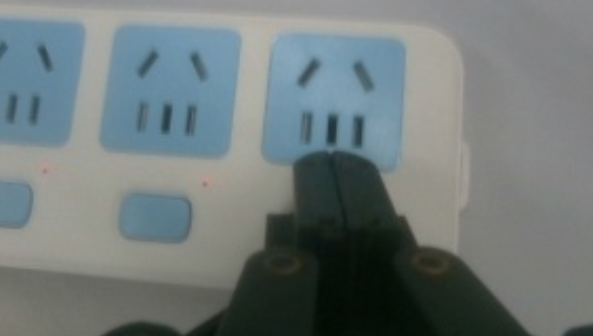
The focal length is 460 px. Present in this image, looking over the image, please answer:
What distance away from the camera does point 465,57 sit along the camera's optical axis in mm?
146

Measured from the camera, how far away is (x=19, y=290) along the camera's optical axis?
14.2cm

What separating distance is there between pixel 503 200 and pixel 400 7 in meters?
0.069

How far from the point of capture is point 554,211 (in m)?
0.139

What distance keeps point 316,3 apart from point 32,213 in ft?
0.345

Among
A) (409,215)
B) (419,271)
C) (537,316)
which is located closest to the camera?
(419,271)

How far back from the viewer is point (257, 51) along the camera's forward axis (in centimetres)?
11.7

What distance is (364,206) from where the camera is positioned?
0.080 m

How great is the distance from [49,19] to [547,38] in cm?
14.9

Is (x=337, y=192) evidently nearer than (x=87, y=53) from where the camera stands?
Yes

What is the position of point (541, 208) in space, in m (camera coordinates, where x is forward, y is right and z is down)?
(0.139, 0.074, 0.012)

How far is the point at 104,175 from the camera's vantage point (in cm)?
11.5

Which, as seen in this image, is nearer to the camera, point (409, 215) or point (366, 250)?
point (366, 250)

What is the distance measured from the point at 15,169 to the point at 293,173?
7.2 cm

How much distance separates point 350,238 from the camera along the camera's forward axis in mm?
76

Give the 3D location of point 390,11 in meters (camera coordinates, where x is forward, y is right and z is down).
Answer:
(0.149, 0.031, -0.051)

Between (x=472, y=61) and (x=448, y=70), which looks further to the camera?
(x=472, y=61)

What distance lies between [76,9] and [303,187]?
0.278 feet

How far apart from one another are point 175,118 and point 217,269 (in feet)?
0.129

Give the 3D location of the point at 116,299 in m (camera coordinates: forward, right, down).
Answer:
(0.140, -0.055, 0.041)

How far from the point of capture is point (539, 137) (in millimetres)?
142

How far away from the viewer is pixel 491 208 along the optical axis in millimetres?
139

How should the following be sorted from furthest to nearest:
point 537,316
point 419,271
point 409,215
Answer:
1. point 537,316
2. point 409,215
3. point 419,271
